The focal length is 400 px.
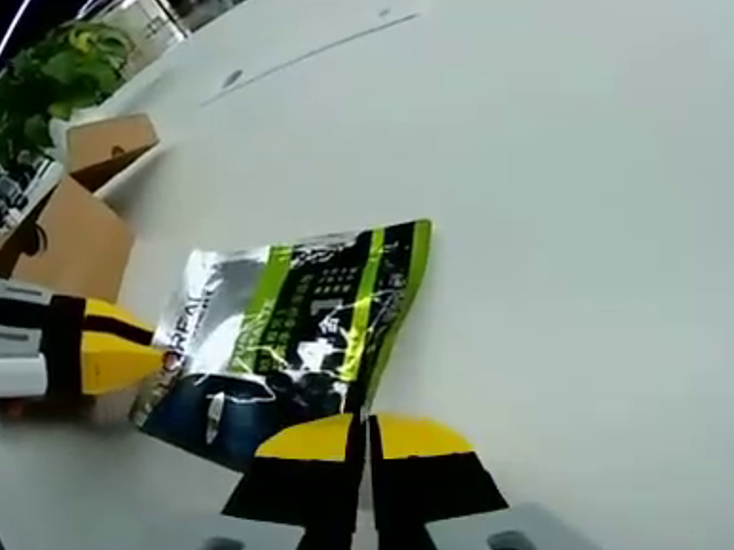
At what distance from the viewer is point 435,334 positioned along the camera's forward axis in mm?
152

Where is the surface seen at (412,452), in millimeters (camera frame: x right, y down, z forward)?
(11, 42, 87)

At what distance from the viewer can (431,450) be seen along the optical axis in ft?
0.287

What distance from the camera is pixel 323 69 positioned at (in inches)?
12.92

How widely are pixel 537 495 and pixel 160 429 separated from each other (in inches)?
7.06

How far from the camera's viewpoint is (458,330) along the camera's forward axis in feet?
0.487

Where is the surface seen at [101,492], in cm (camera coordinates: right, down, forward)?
(-16.4, 14.1, 18.3)

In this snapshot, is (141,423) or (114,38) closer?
(141,423)

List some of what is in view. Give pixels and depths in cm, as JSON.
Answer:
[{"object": "box", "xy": [86, 238], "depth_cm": 26.5}, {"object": "pouch", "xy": [285, 342], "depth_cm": 17.4}, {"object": "green plant", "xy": [57, 76], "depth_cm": 46.6}]

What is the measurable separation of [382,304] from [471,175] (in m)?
0.078

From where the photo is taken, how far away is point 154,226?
0.315 meters

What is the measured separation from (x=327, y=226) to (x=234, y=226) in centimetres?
7.9

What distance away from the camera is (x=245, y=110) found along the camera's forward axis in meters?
0.355

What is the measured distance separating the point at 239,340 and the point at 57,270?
0.175m

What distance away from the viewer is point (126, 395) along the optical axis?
0.216 meters

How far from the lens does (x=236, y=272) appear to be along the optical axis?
21.6cm

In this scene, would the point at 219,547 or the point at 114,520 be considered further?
the point at 114,520

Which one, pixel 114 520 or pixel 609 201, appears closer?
pixel 609 201
